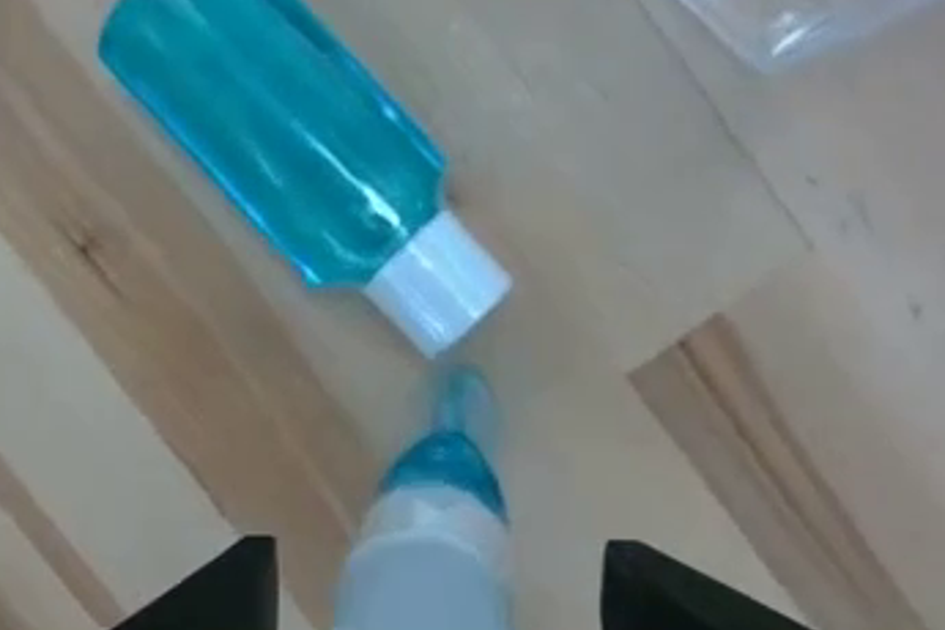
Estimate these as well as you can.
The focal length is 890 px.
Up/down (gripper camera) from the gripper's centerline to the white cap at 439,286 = Up
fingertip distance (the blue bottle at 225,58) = 0.11 metres
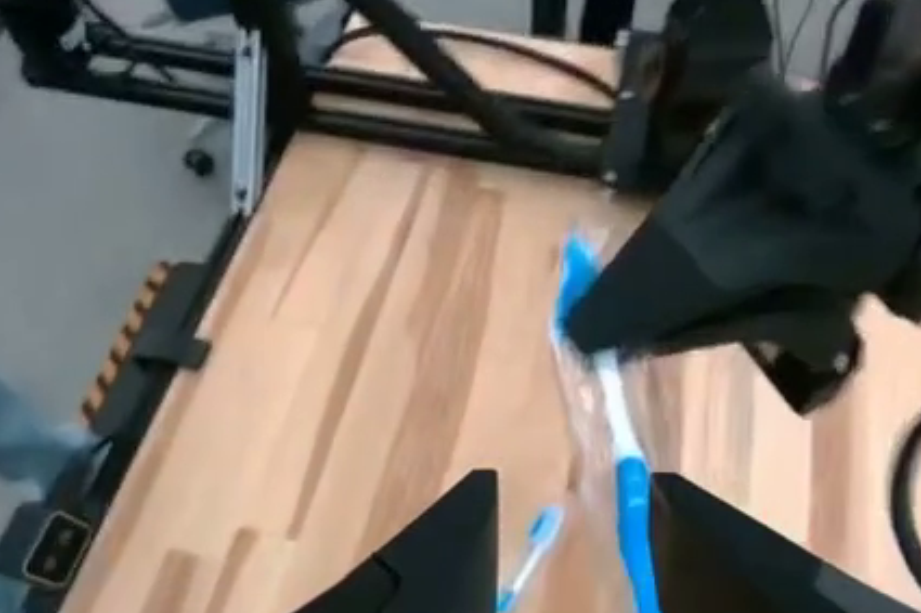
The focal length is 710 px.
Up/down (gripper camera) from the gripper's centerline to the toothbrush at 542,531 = Down
